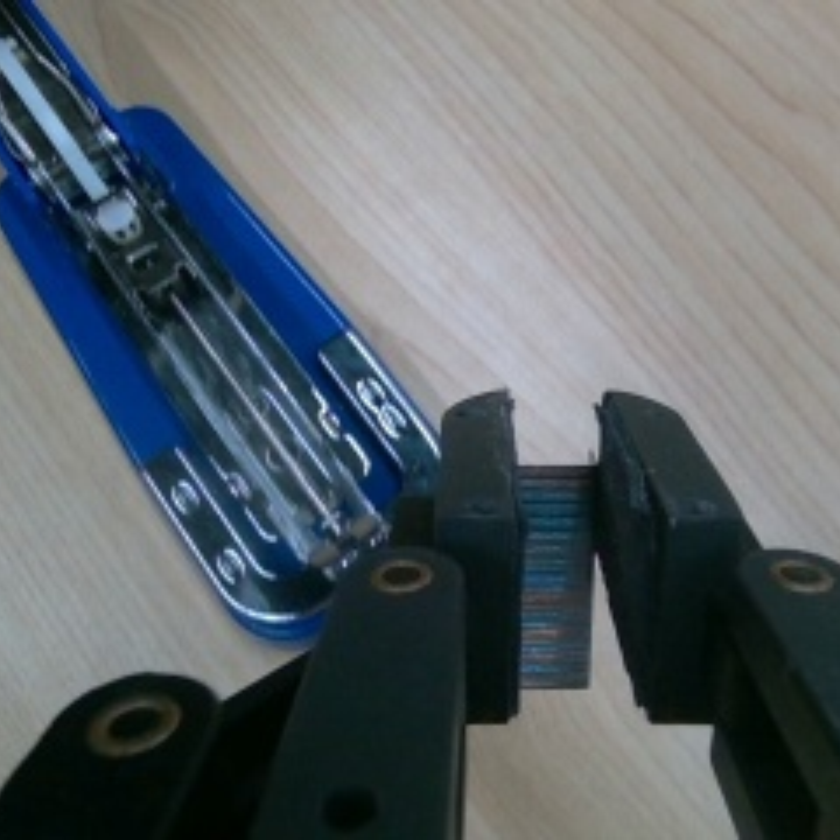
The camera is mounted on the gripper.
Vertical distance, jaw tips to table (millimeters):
63
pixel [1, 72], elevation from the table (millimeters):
32
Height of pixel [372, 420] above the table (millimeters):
17
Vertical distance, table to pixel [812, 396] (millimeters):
0
